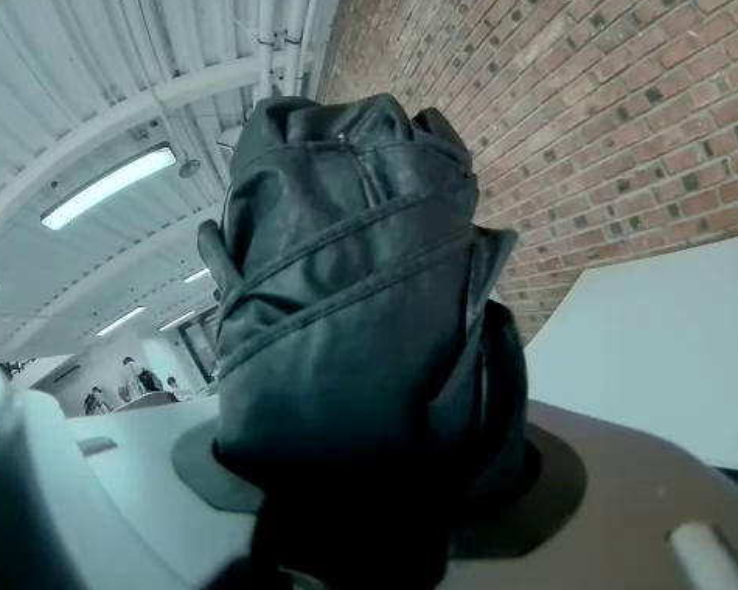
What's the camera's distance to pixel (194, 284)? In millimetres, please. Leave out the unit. 4014
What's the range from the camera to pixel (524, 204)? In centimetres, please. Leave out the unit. 72.0
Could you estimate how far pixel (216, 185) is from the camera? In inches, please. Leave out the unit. 96.5
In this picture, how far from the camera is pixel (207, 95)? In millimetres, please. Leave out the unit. 1099
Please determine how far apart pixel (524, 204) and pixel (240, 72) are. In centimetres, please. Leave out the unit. 192.2
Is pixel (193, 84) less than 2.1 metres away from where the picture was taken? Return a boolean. True
